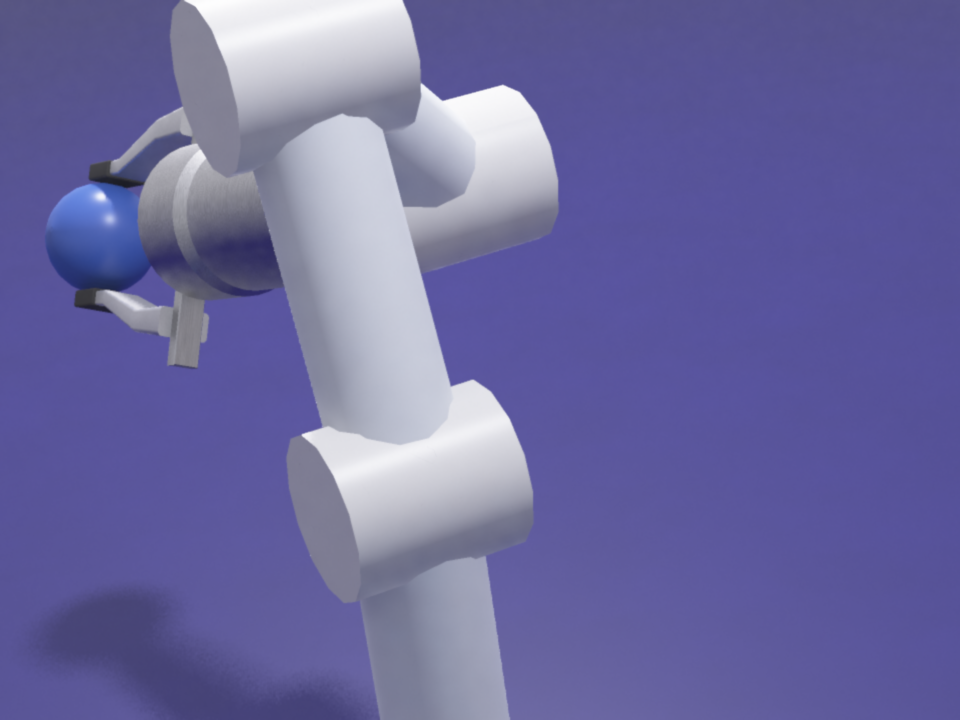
The direct distance between the point at [330, 372] and the ball at [97, 238] works out to 31.6 cm.
Of the ball at [97, 238] and the point at [364, 315], the one sitting further away is the ball at [97, 238].
When the point at [931, 684] and the point at [291, 223] are compared by camera distance, the farther is the point at [931, 684].
The z-distance from the camera to the point at [268, 10] is 71.9 cm.
The estimated distance from the point at [931, 684] to the point at [817, 506] is 16.7 cm.
Measured from the camera, the point at [817, 506] is 105.5 cm away.
The camera is separated from the point at [330, 372] by 74.1 cm.
